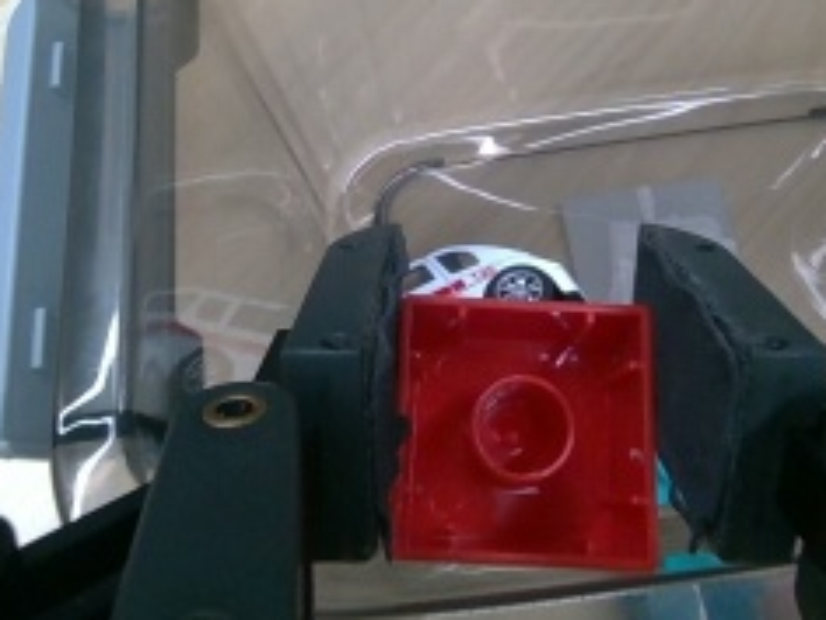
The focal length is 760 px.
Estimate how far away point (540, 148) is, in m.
0.252
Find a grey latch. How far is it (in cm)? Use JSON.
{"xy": [29, 215], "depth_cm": 12.5}
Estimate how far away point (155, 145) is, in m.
0.119
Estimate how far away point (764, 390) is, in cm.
7.5
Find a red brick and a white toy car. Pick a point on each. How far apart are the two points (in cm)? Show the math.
Red brick: at (519, 439), depth ≈ 9.3 cm
White toy car: at (495, 271), depth ≈ 18.8 cm
Offset in the image plane ≈ 1.8 cm
Depth offset = 18.8 − 9.3 = 9.5 cm
Distance = √(offset in the image plane² + depth offset²) = √(1.8² + 9.5²) = 9.7 cm
